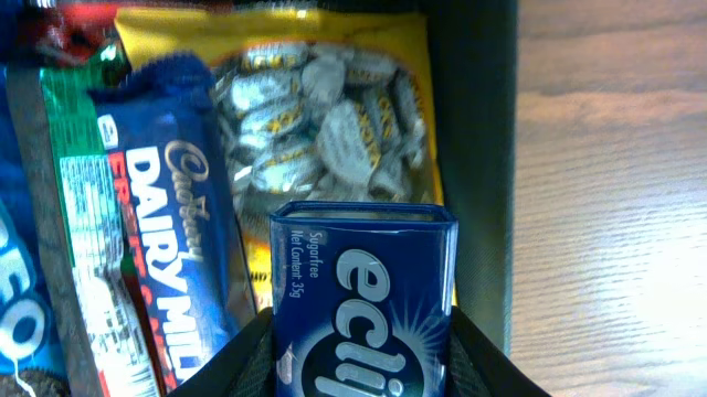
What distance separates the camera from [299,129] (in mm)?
113

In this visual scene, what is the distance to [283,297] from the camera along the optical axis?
2.92 inches

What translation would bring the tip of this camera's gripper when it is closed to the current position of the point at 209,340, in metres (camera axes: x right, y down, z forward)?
(-0.042, 0.008, 0.009)

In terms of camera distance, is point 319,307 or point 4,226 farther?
point 4,226

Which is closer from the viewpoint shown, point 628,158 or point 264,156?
point 264,156

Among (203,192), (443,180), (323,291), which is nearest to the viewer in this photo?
(323,291)

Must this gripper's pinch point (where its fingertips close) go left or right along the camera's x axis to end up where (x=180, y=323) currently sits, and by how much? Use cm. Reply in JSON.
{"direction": "left", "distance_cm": 5.0}

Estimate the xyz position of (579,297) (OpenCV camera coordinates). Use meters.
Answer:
(0.134, 0.059, 0.213)

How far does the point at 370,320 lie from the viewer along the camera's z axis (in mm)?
73

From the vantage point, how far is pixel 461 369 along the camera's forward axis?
2.86 inches

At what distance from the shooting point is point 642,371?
0.24m

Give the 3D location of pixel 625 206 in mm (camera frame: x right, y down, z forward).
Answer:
(151, 4, 199)

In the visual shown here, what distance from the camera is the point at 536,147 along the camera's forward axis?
183mm

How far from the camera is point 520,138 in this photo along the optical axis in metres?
0.18

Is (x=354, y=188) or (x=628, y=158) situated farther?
(x=628, y=158)

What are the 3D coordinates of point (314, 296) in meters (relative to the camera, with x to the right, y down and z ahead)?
(-0.009, 0.020, 0.073)

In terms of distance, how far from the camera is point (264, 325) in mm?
80

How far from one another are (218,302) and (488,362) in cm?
7.6

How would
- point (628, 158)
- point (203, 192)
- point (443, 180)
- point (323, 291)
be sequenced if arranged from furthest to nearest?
point (628, 158)
point (443, 180)
point (203, 192)
point (323, 291)

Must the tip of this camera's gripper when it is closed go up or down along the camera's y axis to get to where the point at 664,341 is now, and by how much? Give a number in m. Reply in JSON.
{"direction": "down", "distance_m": 0.059}

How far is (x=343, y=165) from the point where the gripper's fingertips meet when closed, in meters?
0.05

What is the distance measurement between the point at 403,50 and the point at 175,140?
3.20 inches

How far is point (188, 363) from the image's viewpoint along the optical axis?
10.5cm

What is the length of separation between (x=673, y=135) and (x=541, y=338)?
13.5 centimetres

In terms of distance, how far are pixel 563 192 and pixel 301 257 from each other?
172 millimetres

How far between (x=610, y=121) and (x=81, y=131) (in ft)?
0.74

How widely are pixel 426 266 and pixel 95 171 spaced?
0.316ft
